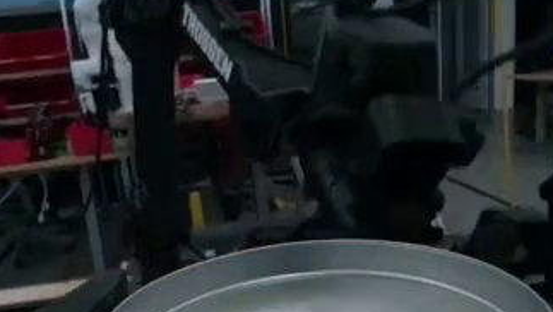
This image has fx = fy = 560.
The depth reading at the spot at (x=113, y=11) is 0.60 m.
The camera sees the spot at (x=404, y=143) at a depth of 0.30 m.
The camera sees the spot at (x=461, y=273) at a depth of 0.10 m.
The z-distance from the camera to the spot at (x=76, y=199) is 3.36 m.
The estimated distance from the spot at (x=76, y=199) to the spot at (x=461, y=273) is 3.51 m.
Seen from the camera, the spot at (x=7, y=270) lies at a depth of 3.27 m.
